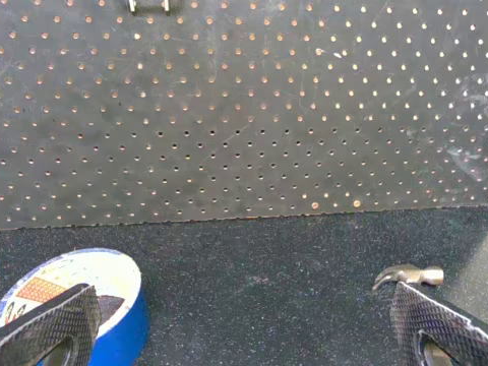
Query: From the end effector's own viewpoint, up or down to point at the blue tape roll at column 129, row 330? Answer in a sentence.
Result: In the camera picture, the jaws need to travel toward the blue tape roll at column 129, row 330 by going down.
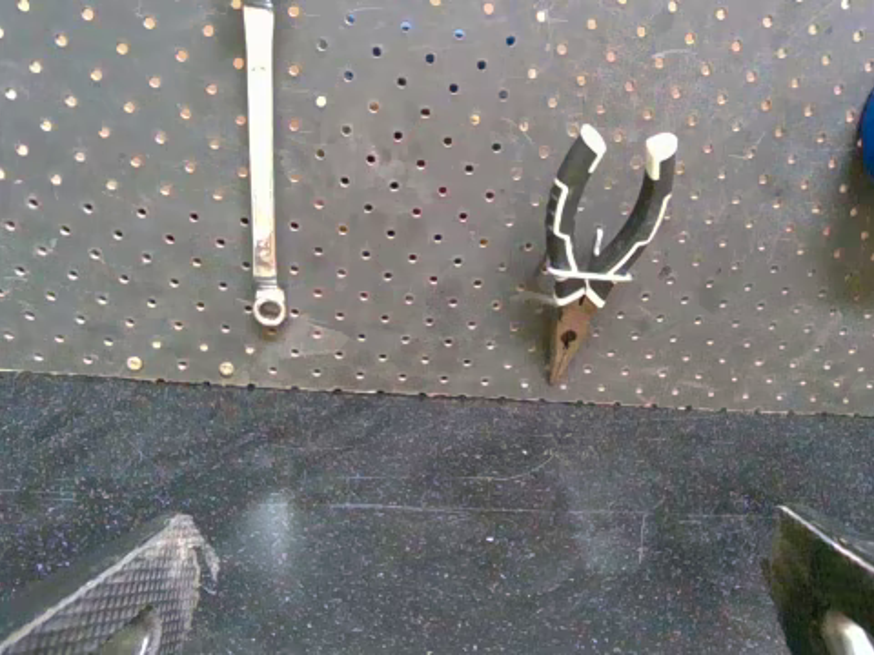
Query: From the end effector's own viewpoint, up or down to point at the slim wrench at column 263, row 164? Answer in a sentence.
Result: In the camera picture, the jaws need to travel toward the slim wrench at column 263, row 164 by going up.
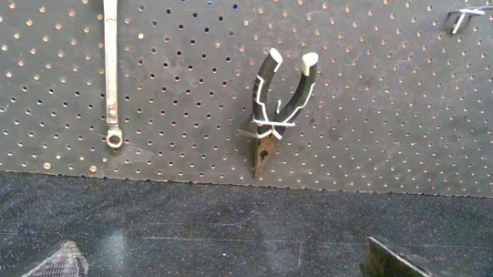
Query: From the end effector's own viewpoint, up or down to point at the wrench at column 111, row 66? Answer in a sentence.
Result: In the camera picture, the jaws need to travel toward the wrench at column 111, row 66 by going up.
